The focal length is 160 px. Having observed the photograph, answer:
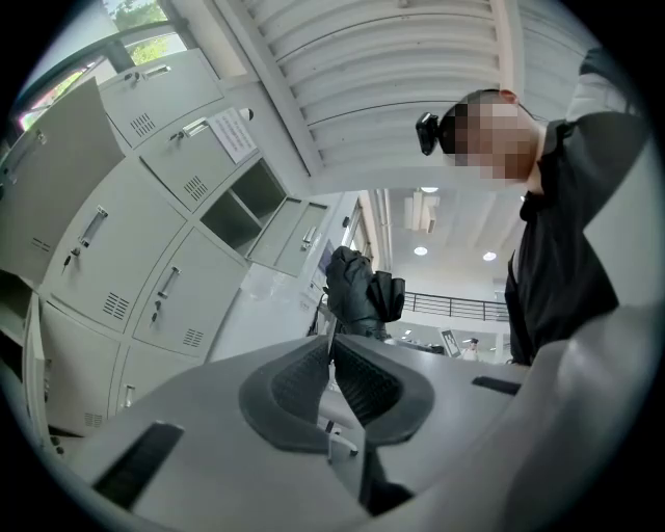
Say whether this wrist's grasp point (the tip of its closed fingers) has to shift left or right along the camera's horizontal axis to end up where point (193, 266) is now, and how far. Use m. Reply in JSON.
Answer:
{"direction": "left", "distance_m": 0.488}

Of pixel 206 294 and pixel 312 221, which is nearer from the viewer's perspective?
pixel 206 294

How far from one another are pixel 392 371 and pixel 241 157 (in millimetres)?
806

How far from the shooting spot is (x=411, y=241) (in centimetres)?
520.0

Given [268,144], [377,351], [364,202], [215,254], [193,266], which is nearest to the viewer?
[377,351]

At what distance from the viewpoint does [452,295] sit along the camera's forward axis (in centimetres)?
501.6

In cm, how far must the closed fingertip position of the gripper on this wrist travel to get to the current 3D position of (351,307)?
12.0

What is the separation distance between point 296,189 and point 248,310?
52.39 inches

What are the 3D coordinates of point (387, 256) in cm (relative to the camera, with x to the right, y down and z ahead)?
(219.4, -29.7, 597.0)

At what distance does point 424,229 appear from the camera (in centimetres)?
456.8

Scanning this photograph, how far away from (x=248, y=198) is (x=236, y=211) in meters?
0.27

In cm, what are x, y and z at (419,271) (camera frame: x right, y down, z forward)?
(356.2, 32.8, 586.4)

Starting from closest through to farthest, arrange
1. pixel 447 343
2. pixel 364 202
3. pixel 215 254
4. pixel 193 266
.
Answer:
pixel 447 343 < pixel 193 266 < pixel 215 254 < pixel 364 202

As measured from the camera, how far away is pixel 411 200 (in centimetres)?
397.7

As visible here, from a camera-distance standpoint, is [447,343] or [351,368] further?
[447,343]

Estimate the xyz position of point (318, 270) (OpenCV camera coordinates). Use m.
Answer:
(-0.171, 0.094, 2.067)

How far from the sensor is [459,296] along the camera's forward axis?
15.874 ft

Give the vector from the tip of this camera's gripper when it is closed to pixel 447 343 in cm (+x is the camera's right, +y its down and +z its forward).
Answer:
(18.5, 8.0, 10.0)

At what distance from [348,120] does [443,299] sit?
21.242ft

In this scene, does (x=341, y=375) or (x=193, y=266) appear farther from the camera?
(x=193, y=266)

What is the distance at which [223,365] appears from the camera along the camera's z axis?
0.06m

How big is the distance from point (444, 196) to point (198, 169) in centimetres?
492.2

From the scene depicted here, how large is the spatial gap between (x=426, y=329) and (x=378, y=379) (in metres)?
6.86

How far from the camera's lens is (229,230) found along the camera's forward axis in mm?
885

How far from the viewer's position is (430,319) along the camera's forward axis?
529.4cm

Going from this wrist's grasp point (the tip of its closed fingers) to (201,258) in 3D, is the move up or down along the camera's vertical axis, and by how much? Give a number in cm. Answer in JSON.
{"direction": "up", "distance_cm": 7.3}

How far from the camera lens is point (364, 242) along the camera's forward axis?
5254 millimetres
